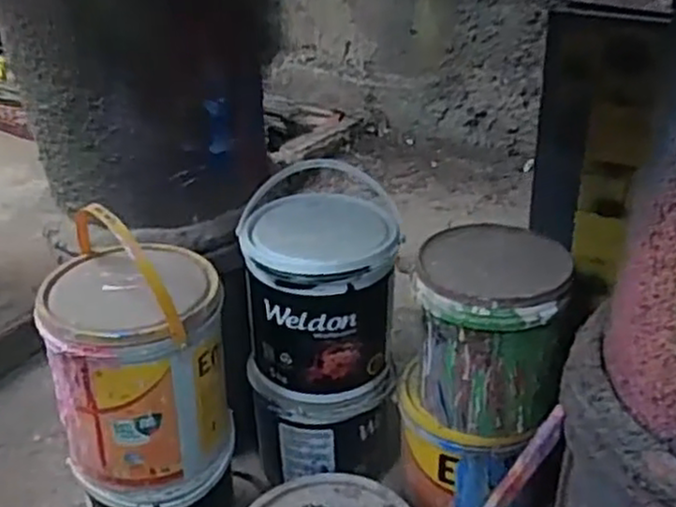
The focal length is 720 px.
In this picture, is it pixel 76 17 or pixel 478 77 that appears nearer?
pixel 76 17

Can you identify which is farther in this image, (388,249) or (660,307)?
(388,249)

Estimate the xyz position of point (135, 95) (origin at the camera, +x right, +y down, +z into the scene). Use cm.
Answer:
(-21.0, -16.4, 74.6)

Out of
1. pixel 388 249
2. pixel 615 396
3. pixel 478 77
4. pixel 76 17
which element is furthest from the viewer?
pixel 478 77

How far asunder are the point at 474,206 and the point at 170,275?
110.2cm

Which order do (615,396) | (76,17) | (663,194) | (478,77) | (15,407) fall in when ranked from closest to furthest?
(663,194)
(615,396)
(76,17)
(15,407)
(478,77)

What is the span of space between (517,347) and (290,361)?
0.26 meters

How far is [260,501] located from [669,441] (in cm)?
39.3

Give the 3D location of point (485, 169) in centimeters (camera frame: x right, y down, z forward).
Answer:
(37.7, -21.5, 186.0)

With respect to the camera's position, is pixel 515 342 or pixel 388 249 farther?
pixel 388 249

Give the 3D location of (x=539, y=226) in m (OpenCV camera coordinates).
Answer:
(0.230, -0.031, 0.828)

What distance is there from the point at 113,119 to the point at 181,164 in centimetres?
8.9

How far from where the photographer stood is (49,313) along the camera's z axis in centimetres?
67.2

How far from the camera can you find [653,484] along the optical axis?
50.8cm

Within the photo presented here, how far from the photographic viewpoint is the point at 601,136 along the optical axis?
741mm

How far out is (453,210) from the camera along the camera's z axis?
1.70m

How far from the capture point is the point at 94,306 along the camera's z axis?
2.279 feet

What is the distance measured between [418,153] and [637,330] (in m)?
1.46

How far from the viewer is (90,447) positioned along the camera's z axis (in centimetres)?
73.6

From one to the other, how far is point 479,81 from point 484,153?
0.19 m

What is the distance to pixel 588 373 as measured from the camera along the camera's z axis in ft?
1.93

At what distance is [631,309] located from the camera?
51.9 cm

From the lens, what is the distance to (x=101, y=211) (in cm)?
65.3
